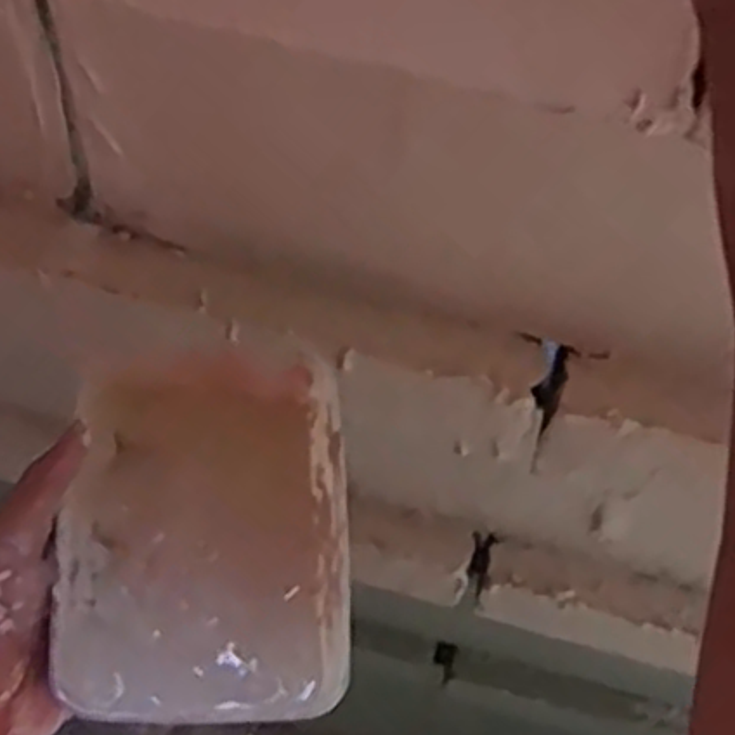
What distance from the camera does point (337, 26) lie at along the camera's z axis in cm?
42.5

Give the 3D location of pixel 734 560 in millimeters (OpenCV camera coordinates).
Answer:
(99, 53, 300)

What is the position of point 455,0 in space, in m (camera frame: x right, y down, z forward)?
(0.031, -0.130, 0.402)

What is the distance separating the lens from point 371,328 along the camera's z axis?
61.3 cm

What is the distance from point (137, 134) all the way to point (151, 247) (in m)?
0.084

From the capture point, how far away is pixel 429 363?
60.0 cm

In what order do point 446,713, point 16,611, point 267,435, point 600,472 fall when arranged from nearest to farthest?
point 16,611
point 267,435
point 600,472
point 446,713

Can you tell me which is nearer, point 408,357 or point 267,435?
point 267,435

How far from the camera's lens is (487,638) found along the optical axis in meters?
1.062

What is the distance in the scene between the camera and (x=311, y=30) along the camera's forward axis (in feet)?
1.413

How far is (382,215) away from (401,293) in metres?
0.060

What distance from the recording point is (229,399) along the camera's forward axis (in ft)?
1.627

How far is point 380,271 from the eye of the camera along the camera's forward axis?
586 mm

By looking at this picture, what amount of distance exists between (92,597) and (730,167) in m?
0.294

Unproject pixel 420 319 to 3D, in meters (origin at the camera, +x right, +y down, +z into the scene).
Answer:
(0.029, -0.026, 0.611)

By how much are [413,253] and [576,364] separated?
11.4 centimetres

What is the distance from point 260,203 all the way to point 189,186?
0.157 feet

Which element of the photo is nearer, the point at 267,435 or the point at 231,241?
the point at 267,435

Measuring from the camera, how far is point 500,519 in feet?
2.706

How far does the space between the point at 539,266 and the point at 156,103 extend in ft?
0.692

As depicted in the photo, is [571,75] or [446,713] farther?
[446,713]

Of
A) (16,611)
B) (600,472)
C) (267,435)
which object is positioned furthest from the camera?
(600,472)

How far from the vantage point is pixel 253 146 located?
0.525 m
